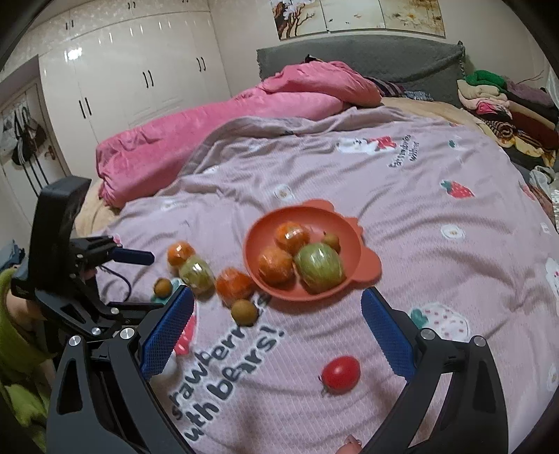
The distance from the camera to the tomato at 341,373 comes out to 132 mm.
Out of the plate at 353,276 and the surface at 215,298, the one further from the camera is the surface at 215,298.
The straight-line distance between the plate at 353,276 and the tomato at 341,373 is 93 mm.
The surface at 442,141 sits 436 mm from the camera.
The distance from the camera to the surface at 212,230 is 324 mm.
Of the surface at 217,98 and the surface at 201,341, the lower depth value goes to the surface at 201,341.
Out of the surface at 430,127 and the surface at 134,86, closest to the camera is the surface at 430,127.
